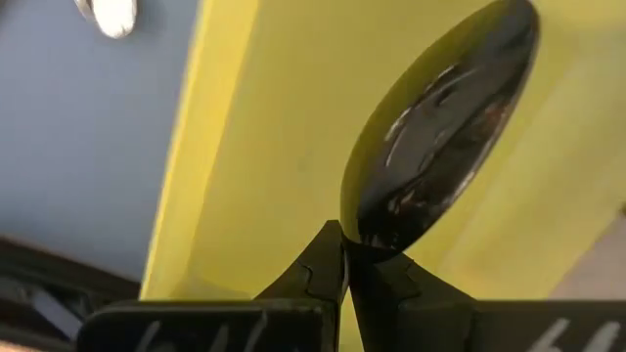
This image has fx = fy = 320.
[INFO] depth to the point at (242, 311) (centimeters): 3.5
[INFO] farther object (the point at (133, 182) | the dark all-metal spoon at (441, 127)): point at (133, 182)
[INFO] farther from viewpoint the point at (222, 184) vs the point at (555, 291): point at (555, 291)
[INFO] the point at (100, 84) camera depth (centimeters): 16.7
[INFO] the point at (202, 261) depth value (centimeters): 22.0
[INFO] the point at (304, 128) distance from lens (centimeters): 18.1
